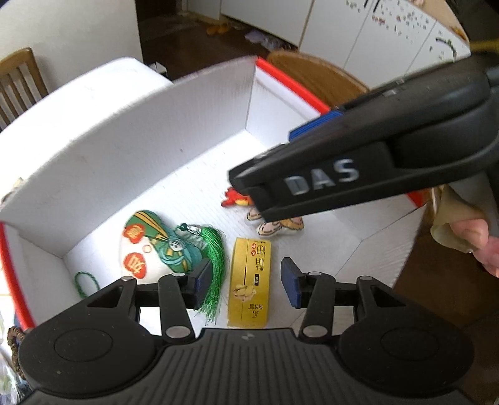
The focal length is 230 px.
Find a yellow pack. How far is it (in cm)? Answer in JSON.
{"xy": [250, 272], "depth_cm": 20.3}
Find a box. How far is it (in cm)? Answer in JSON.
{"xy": [163, 154], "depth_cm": 22.3}
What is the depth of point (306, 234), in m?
0.241
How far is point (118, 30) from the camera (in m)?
0.752
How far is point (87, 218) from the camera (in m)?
0.195
